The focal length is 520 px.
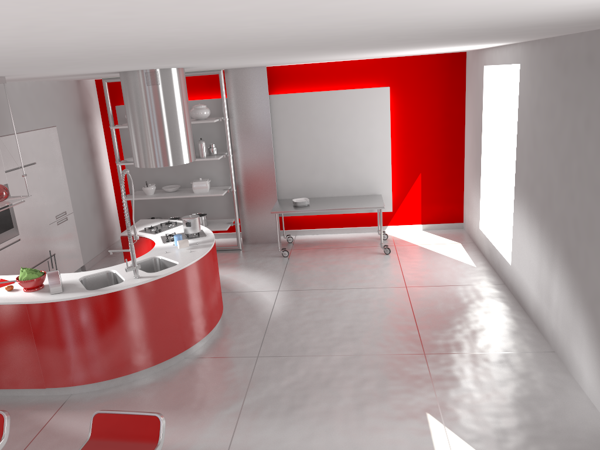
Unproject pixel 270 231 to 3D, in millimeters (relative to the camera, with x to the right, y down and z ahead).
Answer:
(-443, 103, 7928)

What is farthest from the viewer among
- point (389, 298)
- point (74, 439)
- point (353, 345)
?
point (389, 298)

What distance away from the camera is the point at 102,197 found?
7.97 m

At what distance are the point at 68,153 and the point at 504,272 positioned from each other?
5.79 m

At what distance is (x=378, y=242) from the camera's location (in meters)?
7.68

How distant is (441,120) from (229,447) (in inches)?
223

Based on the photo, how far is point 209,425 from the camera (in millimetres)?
3860

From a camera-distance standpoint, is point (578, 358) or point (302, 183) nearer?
point (578, 358)

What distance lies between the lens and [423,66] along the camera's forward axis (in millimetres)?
7416

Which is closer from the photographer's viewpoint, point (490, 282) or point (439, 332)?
point (439, 332)

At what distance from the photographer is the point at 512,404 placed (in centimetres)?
385

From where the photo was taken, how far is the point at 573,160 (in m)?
3.94

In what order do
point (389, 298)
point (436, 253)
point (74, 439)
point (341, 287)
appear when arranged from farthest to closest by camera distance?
point (436, 253), point (341, 287), point (389, 298), point (74, 439)

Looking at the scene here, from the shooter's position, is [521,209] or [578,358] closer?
[578,358]

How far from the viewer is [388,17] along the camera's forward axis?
1628 millimetres

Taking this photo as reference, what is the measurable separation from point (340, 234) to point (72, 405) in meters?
4.86

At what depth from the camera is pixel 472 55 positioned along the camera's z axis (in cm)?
697

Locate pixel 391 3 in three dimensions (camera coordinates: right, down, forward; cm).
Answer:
(23, -55, 130)

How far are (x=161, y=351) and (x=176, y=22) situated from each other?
3719 mm

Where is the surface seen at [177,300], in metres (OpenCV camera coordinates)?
(-1.09, 0.67, 4.63)

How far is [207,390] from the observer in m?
4.30

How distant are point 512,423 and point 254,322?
8.82ft

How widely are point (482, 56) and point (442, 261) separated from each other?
2.61 m
